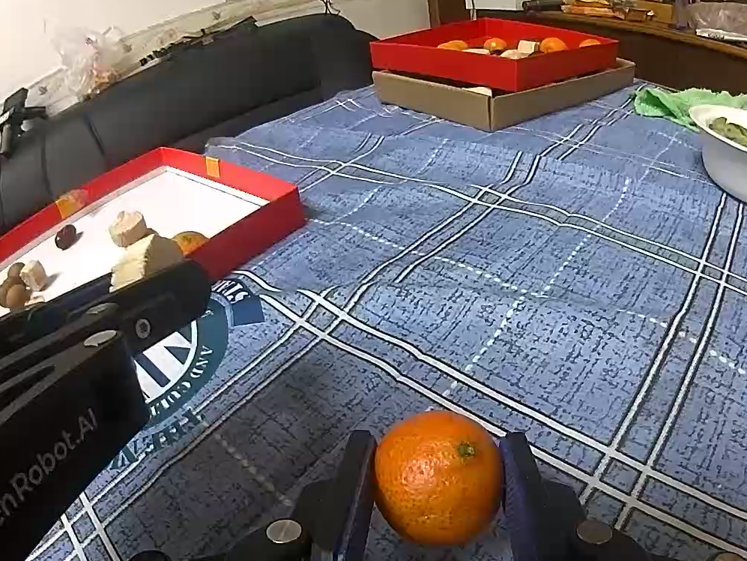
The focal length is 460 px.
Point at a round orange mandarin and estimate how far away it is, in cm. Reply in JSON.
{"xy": [437, 488], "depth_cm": 9.7}
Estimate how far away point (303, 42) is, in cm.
109.3
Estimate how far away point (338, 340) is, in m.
0.215
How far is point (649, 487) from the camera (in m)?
0.145
